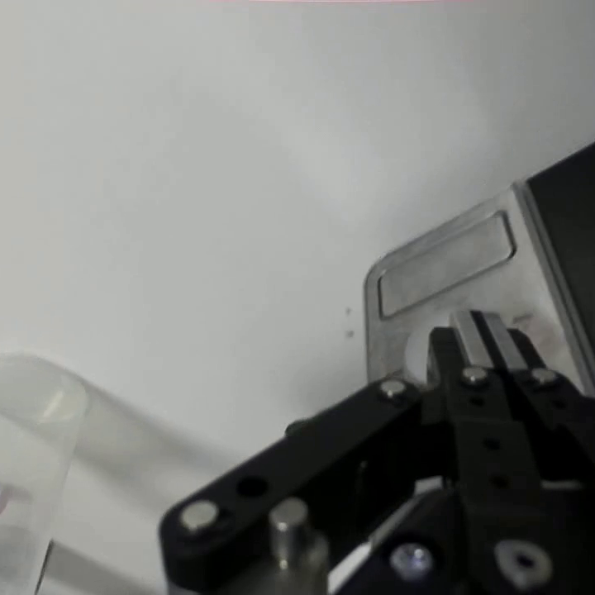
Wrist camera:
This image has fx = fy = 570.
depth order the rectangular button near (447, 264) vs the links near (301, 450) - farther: the rectangular button
